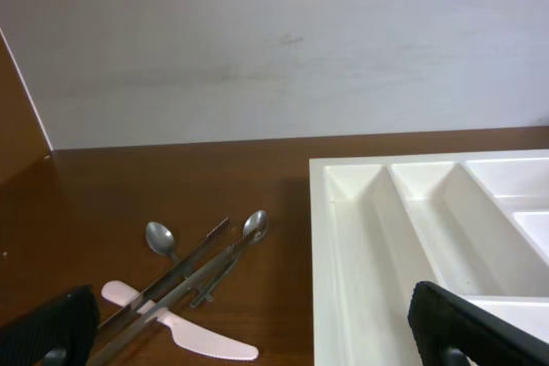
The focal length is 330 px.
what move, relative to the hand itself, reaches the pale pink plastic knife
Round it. You'd move 0.05 m left, 0.16 m down and 0.12 m forward.
